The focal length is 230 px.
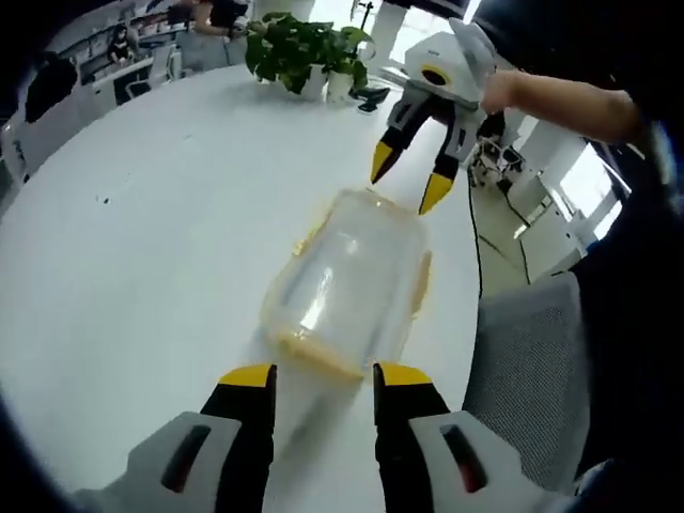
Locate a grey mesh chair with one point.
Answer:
(529, 374)

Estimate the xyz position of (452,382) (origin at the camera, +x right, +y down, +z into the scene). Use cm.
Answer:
(14.5, 15.2, 22.3)

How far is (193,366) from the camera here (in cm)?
16.1

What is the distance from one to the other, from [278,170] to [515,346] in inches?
17.75

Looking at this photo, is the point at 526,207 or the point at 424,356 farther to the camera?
the point at 526,207

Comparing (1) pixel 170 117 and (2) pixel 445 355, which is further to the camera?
(1) pixel 170 117

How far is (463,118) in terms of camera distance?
0.558ft

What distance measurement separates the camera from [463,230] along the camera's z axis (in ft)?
1.318

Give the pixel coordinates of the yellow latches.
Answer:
(420,286)

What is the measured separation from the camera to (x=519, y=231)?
239.0cm

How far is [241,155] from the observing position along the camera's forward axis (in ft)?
1.095

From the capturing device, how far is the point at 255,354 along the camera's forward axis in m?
0.188

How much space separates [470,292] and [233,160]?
441 mm

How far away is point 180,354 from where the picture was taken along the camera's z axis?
6.36 inches

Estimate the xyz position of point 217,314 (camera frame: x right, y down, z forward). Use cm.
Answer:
(-11.6, 5.5, 19.6)

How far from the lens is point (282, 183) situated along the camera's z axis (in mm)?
321

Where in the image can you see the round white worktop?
(139, 246)

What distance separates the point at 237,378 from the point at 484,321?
1.164 ft

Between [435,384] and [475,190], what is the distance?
118.90 inches

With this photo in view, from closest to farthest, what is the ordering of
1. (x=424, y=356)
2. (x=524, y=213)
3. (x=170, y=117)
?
(x=424, y=356) → (x=170, y=117) → (x=524, y=213)
